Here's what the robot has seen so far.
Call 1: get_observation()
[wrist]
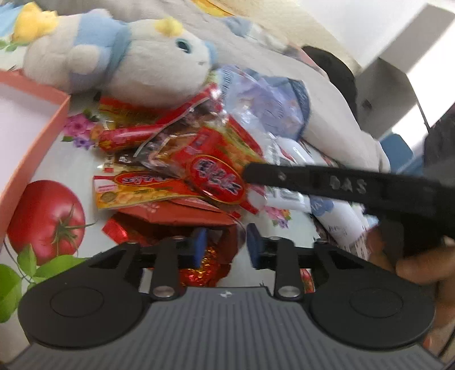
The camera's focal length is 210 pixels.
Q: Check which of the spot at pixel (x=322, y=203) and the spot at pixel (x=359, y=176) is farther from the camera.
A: the spot at pixel (x=322, y=203)
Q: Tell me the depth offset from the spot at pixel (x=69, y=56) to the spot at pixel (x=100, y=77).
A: 42 millimetres
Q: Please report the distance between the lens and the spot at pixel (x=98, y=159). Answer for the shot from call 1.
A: 172 millimetres
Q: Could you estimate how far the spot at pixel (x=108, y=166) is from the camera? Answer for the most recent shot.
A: 174 millimetres
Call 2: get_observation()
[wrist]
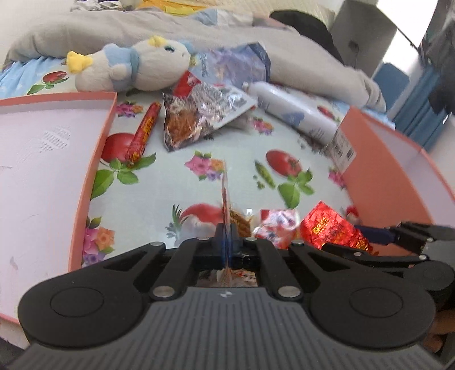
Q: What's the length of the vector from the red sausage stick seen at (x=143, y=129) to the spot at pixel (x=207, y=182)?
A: 121 millimetres
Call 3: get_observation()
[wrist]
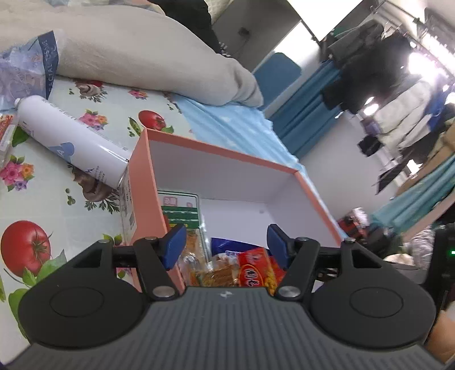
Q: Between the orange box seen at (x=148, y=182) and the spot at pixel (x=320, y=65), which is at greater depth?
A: the spot at pixel (x=320, y=65)
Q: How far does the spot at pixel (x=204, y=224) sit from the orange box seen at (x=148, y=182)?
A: 153 millimetres
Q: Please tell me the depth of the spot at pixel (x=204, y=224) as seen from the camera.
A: 315 millimetres
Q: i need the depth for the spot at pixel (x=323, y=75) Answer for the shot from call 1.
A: 782 millimetres
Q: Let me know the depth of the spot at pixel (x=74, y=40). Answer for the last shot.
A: 290 millimetres
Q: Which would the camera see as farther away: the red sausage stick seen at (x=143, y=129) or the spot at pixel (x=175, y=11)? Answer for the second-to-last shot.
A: the spot at pixel (x=175, y=11)
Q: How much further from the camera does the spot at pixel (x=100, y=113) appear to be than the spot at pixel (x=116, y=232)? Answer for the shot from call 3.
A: 104 millimetres
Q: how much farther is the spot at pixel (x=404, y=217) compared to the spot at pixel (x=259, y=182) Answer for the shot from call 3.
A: 561 millimetres
